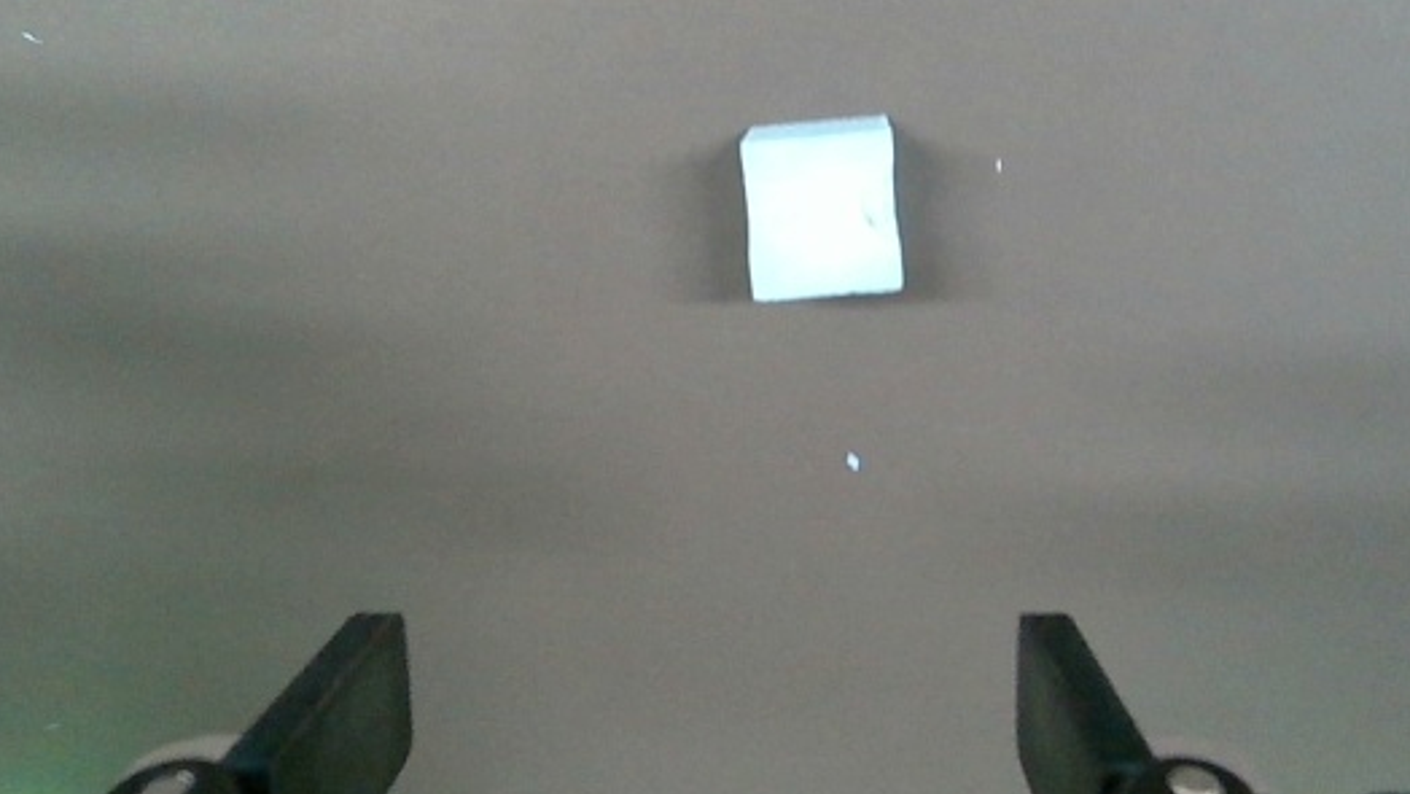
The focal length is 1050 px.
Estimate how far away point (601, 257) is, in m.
0.46
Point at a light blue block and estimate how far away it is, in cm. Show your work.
Pixel: (822, 195)
Edge pixels: (814, 123), (828, 298)
Apparent span = sqrt((828 - 814)**2 + (298 - 123)**2) = 176 px
Actual span ~ 6.6 cm
Distance from the camera = focal length * actual span / apparent span = 1050 * 6.6 / 176 = 39.4 cm
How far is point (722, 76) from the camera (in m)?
0.44
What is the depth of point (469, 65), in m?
0.45
